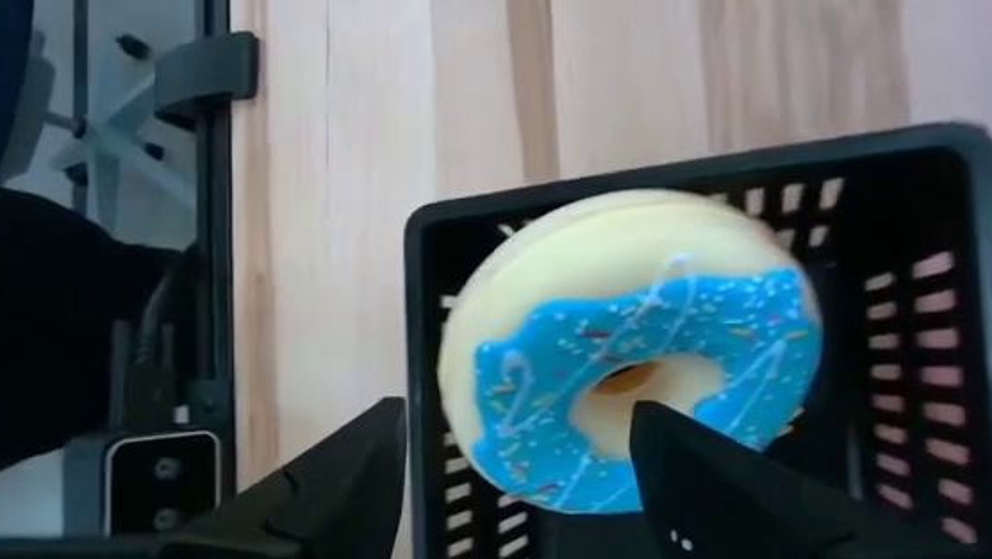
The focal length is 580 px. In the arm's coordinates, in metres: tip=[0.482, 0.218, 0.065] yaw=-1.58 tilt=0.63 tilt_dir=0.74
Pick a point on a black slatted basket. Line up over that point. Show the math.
Black slatted basket: at (432, 538)
Where the gripper would land: (609, 409)
Error right in the image ≈ -0.031 m
Error up in the image ≈ -0.028 m
Image right, in the arm's axes = (cos(yaw), sin(yaw)) = (cos(-1.58), sin(-1.58)) = (-0.009, -1.000)
Image up, in the arm's axes = (-sin(yaw), cos(yaw)) = (1.000, -0.009)
Move = error right · image right + error up · image up = -0.031 · (-0.009, -1.000) + (-0.028) · (1.000, -0.009) = (-0.028, 0.031) m
Target = tip + move = (0.482, 0.218) + (-0.028, 0.031) = (0.454, 0.249) m
Length of the move = √((-0.028)² + 0.031²) = 0.042 m
Already lined up (within 0.02 m)? 0.042 ≥ 0.02, so no
